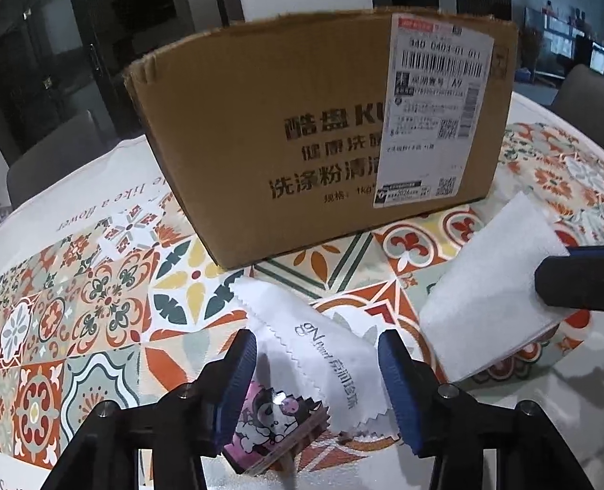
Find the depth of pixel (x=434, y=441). 0.055 m
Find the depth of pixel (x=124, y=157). 0.445 m
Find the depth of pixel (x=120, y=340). 0.180 m
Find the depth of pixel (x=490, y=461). 0.091 m
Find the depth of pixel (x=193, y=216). 0.166 m
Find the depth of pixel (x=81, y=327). 0.193 m
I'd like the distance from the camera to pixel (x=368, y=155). 0.163 m
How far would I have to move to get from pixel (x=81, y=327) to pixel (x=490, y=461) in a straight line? 0.309 m
